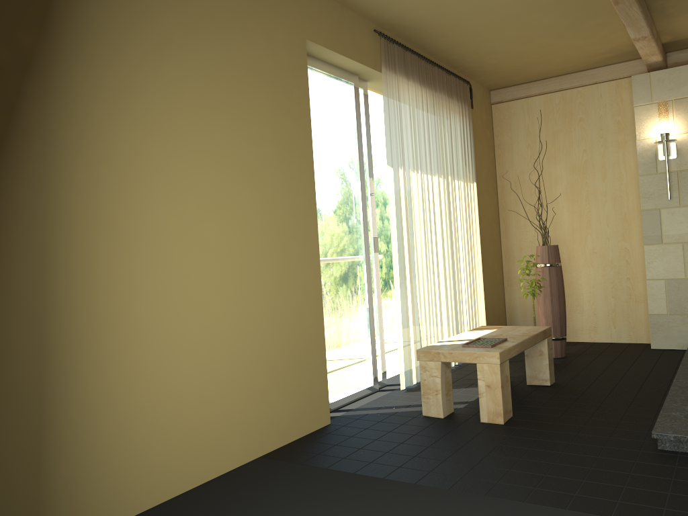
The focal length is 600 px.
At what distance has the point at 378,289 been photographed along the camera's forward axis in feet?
14.8

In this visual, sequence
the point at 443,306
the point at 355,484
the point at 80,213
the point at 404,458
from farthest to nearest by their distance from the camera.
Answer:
1. the point at 443,306
2. the point at 404,458
3. the point at 355,484
4. the point at 80,213

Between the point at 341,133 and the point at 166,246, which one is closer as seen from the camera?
the point at 166,246

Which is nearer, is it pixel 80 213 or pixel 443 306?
pixel 80 213

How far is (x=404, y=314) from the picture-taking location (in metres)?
4.35

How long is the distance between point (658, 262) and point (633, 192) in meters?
0.76

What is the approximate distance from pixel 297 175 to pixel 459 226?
89.4 inches

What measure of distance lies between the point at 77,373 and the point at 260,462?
1093mm

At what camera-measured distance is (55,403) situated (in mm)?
2155

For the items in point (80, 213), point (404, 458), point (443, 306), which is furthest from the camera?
point (443, 306)

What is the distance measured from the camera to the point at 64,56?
89.4 inches

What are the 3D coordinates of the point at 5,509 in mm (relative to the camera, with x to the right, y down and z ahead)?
(-1131, 870, 1988)

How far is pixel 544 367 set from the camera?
414 cm

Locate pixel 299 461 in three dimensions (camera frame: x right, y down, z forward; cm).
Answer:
(-22, 104, 292)

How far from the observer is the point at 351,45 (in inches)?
159

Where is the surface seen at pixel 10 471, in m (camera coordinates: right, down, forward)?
(-1.13, 0.75, 2.01)

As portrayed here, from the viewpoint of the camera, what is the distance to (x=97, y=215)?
2.34 metres

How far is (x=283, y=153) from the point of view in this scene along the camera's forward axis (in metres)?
3.34

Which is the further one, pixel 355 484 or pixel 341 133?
pixel 341 133

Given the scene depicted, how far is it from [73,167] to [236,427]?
1.43 meters

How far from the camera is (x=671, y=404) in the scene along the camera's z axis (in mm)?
3200

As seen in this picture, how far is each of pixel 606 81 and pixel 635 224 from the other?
1.41m

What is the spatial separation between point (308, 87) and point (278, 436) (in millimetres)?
2016
